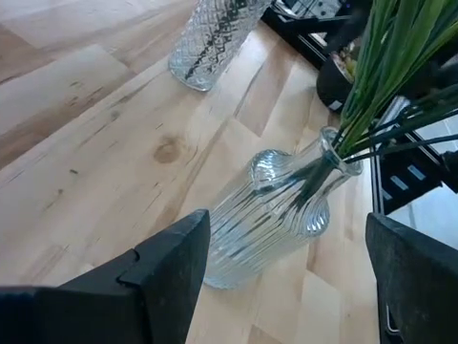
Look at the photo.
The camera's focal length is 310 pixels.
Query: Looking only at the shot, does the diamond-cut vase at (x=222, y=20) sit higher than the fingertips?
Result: Yes.
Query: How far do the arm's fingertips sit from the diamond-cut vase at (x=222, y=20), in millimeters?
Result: It's 246 millimeters.
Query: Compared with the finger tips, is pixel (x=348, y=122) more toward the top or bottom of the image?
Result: Pixel (x=348, y=122) is nearer the top of the image than the finger tips.
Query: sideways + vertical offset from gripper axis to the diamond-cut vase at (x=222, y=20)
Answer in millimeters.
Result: Go 50 millimeters to the left and 92 millimeters up.
